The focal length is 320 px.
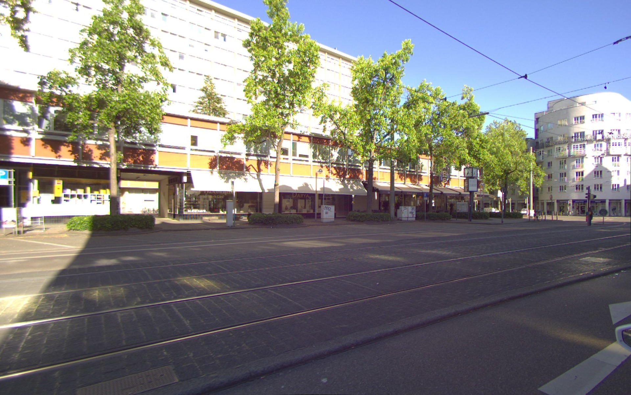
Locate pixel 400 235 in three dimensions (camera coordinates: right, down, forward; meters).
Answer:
(3.99, 1.66, 15.73)

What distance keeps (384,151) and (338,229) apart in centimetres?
1230

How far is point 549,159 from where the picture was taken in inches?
2973

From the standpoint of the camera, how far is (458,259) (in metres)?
8.32

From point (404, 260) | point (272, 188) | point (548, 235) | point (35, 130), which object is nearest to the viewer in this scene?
point (404, 260)

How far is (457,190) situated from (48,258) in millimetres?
48921

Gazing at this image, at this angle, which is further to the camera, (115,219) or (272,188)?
(272,188)

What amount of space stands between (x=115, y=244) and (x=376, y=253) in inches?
404

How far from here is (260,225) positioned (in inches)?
858

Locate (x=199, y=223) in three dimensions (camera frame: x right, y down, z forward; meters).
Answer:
(-7.88, 1.54, 21.52)

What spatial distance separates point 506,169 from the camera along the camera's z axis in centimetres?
4496

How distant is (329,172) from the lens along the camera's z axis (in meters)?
32.4

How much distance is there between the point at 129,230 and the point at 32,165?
398 inches

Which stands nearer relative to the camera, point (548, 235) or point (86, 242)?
point (86, 242)

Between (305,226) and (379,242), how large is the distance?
405 inches

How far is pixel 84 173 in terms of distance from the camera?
2238 centimetres

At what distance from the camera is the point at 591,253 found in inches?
372

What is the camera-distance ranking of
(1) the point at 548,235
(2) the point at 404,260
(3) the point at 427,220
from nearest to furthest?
(2) the point at 404,260 < (1) the point at 548,235 < (3) the point at 427,220

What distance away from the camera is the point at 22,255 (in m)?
9.58

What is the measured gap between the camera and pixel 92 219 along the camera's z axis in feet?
53.6

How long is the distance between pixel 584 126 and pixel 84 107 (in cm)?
8829

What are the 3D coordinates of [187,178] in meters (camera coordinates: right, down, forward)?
(-10.71, -1.66, 26.64)

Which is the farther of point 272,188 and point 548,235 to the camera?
point 272,188
